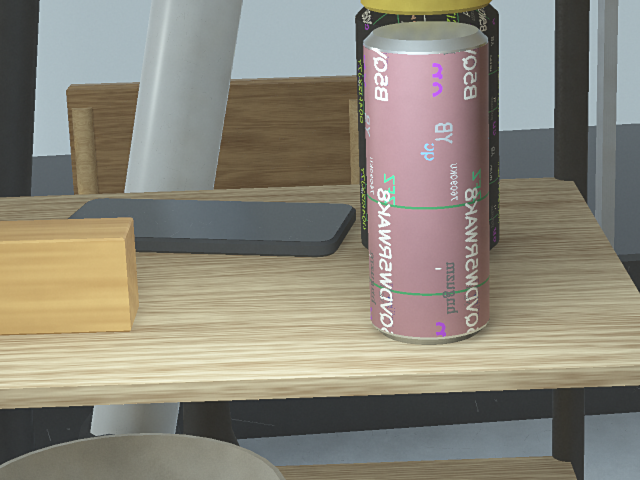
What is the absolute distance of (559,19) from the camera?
978 millimetres

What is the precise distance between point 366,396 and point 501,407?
0.125 metres

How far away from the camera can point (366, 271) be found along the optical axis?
85.4cm

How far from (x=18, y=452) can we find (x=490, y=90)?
67.1cm

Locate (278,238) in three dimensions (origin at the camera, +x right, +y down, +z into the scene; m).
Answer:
(-0.021, -0.001, 0.884)

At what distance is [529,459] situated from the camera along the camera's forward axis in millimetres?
1059

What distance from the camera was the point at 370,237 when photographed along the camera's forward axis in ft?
2.480

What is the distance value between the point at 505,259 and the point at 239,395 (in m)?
0.198

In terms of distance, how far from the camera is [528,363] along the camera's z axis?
729mm

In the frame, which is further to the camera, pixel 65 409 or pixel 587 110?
pixel 65 409

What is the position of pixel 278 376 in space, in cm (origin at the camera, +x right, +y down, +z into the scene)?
(-1.7, 5.7, 72.4)

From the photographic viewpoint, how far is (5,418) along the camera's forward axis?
1.362 meters

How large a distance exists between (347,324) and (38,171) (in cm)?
462.2

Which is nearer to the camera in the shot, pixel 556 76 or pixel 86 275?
pixel 86 275

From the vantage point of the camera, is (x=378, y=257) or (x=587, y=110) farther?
(x=587, y=110)

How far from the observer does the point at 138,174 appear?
45.86 inches

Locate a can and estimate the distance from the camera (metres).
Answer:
(428, 180), 0.728 metres

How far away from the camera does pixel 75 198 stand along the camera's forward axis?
100.1cm
